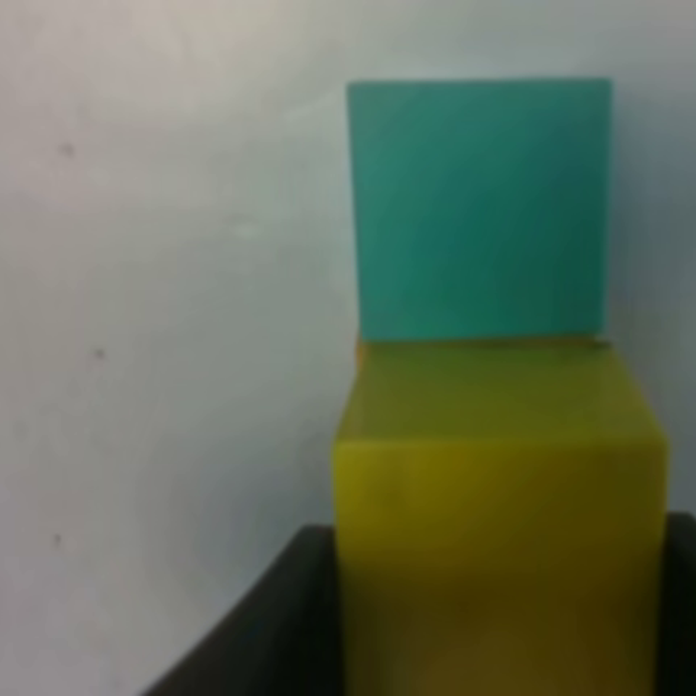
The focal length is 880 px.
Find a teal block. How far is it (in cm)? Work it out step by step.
Location: (482, 180)
Endpoints: (478, 81), (483, 336)
Apparent size = √((483 - 478)² + (336 - 81)²) = 255 px
True size ≈ 4.4 cm
Depth = focal length · true size / apparent size = 880 · 4.4 / 255 = 15.2 cm
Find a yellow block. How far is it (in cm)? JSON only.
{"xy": [499, 470], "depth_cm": 11.5}
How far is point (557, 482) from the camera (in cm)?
11.6
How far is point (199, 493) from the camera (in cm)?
18.9
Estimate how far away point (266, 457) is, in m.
0.188
